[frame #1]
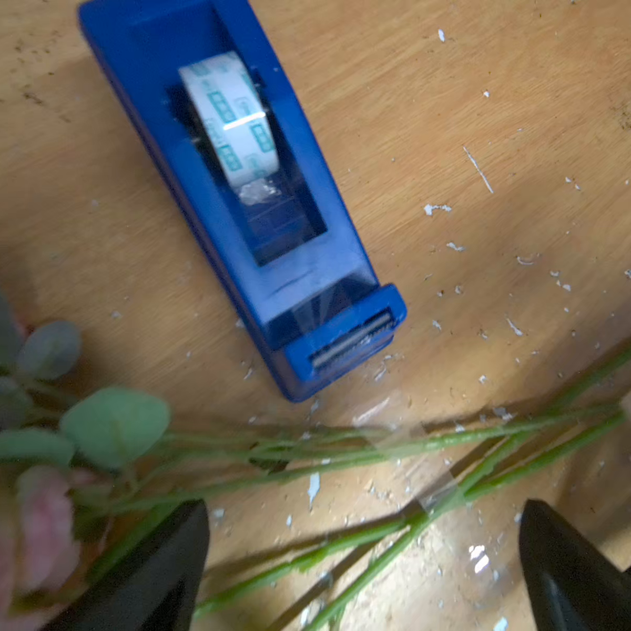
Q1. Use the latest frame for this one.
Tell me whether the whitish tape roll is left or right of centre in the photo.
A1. Left.

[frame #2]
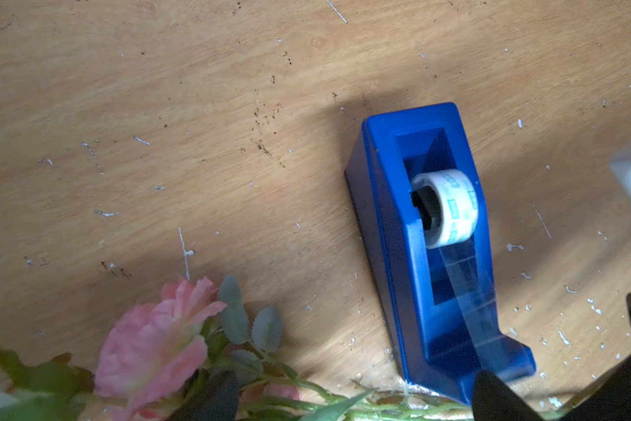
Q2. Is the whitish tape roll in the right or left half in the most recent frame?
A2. Right.

